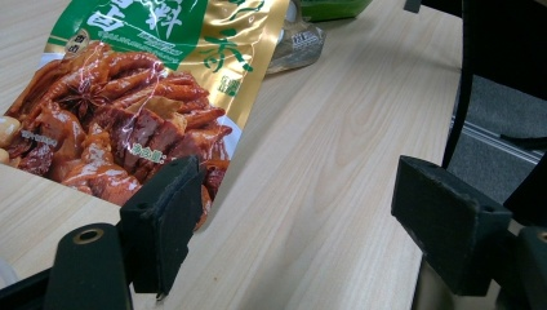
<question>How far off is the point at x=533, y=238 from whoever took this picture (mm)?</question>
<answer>It's roughly 62 mm from the lens.</answer>
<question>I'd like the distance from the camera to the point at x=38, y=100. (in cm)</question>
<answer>About 18.8 cm.</answer>
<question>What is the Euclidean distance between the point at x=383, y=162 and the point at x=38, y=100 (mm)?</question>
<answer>They're about 248 mm apart.</answer>
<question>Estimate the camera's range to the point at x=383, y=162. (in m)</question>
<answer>Around 0.212 m.</answer>
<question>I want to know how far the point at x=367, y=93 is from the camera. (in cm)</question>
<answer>Close to 26.1 cm.</answer>
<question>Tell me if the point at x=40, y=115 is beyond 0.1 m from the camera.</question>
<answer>Yep.</answer>
